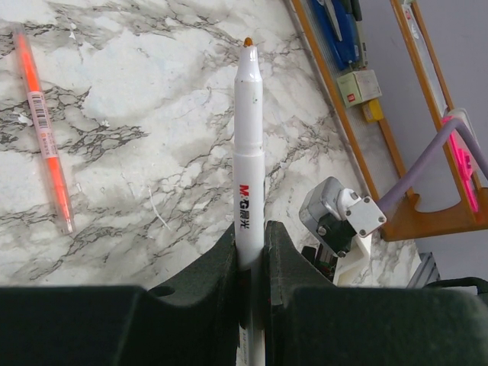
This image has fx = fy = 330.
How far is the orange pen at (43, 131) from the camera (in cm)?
23.8
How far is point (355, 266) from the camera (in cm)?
21.0
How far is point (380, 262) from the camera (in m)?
0.587
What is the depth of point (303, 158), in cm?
48.0
